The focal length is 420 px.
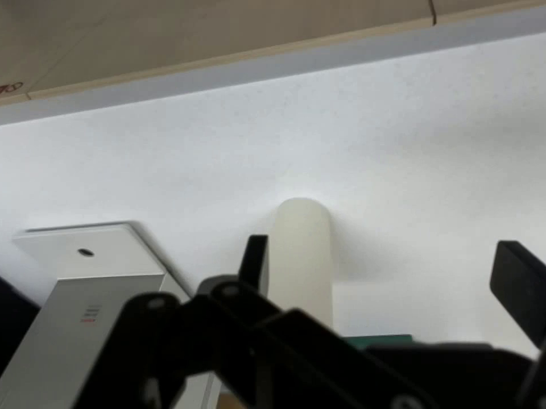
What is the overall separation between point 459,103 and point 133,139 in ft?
1.03

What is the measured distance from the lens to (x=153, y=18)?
0.65 metres

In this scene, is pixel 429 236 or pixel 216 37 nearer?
pixel 429 236

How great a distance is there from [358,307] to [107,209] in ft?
1.21

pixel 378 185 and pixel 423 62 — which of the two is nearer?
pixel 423 62

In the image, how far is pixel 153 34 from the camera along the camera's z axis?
0.59 m

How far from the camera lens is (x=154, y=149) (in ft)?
1.45

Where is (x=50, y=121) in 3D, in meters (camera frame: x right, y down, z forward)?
(-0.222, -0.083, 0.438)

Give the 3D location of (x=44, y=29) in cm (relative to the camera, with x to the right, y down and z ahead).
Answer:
(-39.4, -30.4, 76.0)

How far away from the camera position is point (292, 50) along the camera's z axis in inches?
14.70

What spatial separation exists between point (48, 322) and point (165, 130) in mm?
342

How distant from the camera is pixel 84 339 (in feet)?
1.78

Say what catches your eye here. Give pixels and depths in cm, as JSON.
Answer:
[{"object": "cup", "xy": [300, 255], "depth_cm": 40.1}]

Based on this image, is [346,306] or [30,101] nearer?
[30,101]

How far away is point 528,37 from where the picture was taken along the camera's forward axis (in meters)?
0.30

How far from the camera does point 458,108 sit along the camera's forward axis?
0.35 metres

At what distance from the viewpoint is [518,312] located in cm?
13.5

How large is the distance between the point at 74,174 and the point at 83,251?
0.419ft
